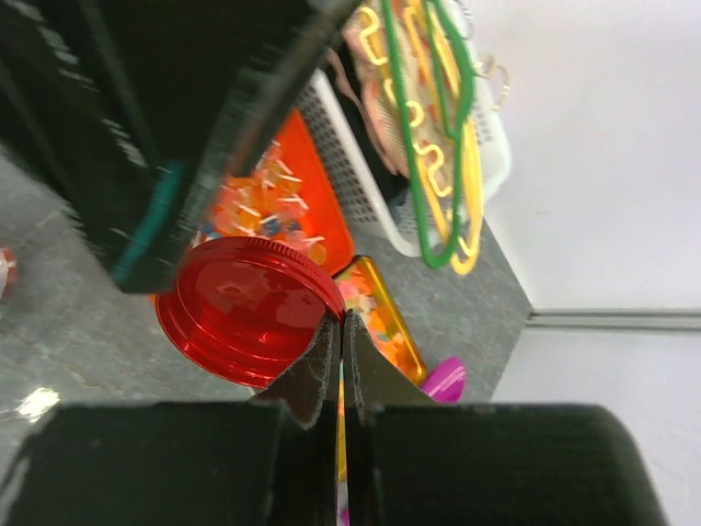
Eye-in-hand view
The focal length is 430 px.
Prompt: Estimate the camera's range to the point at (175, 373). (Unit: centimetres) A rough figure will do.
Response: about 37cm

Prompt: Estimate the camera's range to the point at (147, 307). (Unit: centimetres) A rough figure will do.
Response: about 36cm

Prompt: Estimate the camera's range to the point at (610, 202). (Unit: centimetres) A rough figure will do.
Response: about 57cm

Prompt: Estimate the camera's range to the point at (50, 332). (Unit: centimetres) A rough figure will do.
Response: about 32cm

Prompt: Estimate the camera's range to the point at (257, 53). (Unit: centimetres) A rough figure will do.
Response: about 6cm

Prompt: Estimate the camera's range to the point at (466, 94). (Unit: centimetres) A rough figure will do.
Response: about 47cm

